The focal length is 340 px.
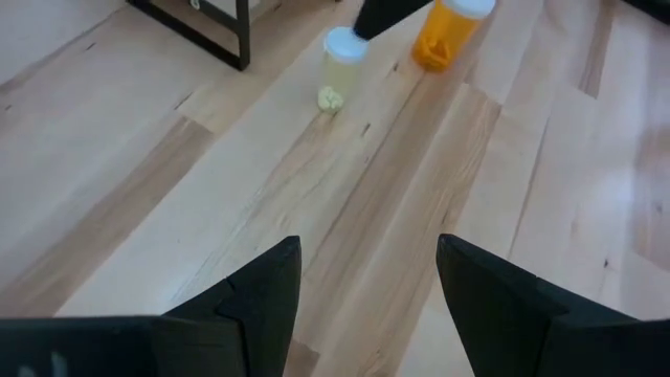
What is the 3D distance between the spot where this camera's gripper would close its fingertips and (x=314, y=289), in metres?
0.107

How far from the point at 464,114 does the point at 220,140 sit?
20.3 centimetres

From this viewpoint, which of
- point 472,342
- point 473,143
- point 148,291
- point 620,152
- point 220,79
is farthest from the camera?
point 620,152

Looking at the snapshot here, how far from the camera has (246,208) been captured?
21.8cm

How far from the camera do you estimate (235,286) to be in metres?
0.071

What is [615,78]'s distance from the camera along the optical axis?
368 mm

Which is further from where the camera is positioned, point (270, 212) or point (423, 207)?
point (423, 207)

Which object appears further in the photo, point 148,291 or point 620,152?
point 620,152

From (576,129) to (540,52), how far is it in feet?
0.320

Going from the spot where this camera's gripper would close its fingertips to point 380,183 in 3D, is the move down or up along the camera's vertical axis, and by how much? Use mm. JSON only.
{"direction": "up", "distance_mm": 25}

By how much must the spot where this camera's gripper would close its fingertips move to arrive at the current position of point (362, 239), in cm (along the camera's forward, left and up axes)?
(11.7, -0.6, -1.2)

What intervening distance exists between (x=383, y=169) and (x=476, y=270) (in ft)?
0.578

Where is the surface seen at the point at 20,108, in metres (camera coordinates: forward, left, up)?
(0.213, 0.202, 0.053)

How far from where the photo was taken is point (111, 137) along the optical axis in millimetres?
218

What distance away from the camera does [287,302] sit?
0.284 feet

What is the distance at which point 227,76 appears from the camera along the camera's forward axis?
0.258 meters

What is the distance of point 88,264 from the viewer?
0.186m

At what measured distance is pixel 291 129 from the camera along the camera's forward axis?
9.85 inches

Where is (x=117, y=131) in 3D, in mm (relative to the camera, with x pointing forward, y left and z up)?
(221, 145, 40)

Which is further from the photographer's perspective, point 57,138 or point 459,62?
point 459,62

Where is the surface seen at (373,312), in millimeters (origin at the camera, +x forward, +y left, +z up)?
(208, -21, -74)

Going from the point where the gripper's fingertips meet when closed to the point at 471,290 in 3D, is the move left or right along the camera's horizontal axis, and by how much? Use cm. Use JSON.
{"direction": "right", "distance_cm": 2.3}

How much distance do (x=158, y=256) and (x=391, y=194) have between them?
6.10 inches

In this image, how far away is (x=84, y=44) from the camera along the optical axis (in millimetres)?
242

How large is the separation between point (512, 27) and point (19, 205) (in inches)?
17.73

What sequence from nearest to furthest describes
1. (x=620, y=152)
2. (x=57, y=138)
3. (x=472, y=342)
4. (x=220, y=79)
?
(x=472, y=342) < (x=57, y=138) < (x=220, y=79) < (x=620, y=152)

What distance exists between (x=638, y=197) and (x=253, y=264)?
1.178ft
